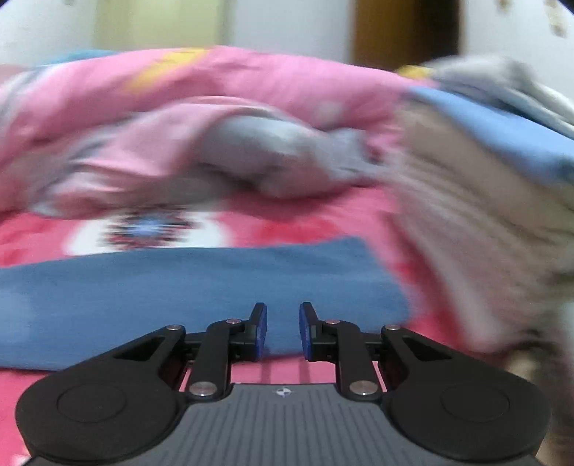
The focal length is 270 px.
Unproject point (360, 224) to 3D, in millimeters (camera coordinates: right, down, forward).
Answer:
(102, -12, 373)

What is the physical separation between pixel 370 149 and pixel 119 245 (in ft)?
1.477

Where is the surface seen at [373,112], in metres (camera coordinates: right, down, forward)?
(0.162, -0.226, 0.463)

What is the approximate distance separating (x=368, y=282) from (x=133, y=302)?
0.725 feet

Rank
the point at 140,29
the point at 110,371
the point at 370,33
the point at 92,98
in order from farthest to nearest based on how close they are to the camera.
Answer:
the point at 370,33 > the point at 140,29 > the point at 92,98 > the point at 110,371

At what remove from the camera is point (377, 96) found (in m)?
0.450

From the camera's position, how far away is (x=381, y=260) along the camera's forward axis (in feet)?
0.982

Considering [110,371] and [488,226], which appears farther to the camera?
[488,226]

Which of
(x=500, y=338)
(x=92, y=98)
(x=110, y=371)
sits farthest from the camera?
(x=92, y=98)

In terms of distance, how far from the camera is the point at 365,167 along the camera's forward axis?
1.548 ft

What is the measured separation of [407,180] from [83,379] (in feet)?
1.079

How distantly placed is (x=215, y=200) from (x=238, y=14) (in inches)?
90.27

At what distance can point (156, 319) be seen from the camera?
19.9 cm

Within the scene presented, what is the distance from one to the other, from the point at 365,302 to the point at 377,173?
32.5 cm

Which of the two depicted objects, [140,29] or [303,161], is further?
[140,29]

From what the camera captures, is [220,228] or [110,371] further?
[220,228]

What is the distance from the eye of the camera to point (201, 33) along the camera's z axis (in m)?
1.561

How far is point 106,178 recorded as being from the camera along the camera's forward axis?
0.334 metres

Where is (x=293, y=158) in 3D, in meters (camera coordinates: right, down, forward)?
(0.008, -0.090, 0.321)

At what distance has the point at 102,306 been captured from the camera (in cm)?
19.8

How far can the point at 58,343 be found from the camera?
0.154m

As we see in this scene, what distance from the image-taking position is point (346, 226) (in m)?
0.365

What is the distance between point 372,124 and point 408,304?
0.366 meters
